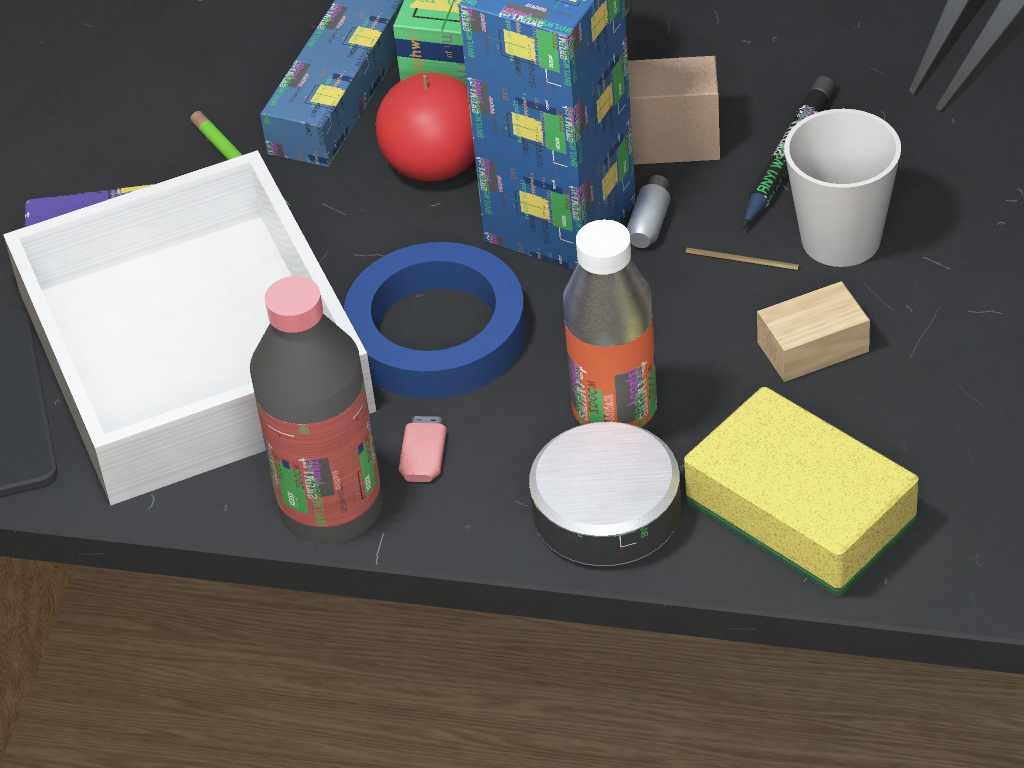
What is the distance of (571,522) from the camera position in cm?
158.1

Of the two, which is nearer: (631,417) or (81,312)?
(631,417)

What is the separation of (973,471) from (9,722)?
45.36 inches

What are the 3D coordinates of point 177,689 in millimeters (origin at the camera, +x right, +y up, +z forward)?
(-298, -272, 2534)

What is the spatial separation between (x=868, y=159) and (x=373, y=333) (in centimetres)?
32.3

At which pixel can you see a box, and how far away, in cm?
(548, 119), 167.7 cm

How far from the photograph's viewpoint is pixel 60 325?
175.9 centimetres

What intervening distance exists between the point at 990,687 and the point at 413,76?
3.079 ft

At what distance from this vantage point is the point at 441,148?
5.855 feet

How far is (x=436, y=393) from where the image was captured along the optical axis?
1.695 metres

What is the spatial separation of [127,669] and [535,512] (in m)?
1.032

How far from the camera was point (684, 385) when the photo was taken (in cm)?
169.1

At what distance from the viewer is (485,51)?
5.454 feet

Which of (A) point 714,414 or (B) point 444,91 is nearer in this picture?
(A) point 714,414

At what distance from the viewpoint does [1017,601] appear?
61.54 inches

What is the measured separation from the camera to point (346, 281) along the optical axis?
1.772 m

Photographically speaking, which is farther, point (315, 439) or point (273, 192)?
point (273, 192)

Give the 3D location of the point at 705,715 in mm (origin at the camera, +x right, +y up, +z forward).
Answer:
(168, -288, 2473)
